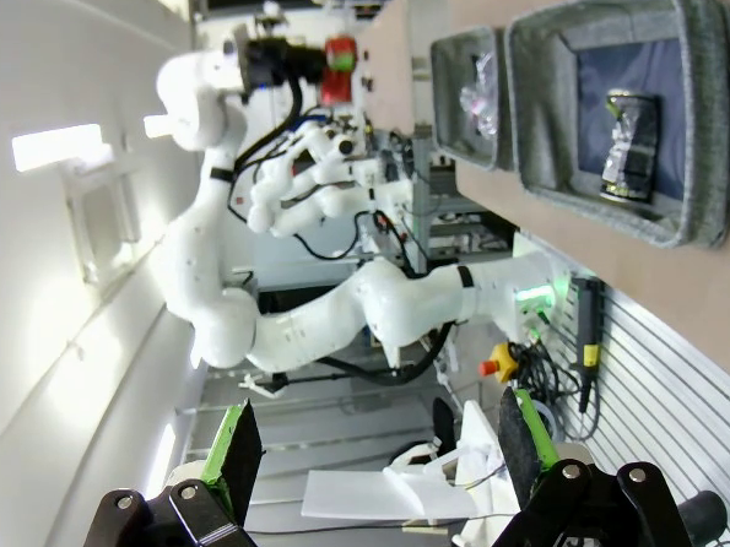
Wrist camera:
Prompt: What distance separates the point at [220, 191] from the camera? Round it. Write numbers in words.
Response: seventy-six centimetres

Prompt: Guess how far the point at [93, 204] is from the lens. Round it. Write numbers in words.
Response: two hundred fifty-five centimetres

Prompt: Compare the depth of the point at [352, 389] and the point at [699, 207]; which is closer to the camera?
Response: the point at [699, 207]

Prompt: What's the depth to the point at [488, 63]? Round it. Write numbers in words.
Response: sixty-eight centimetres

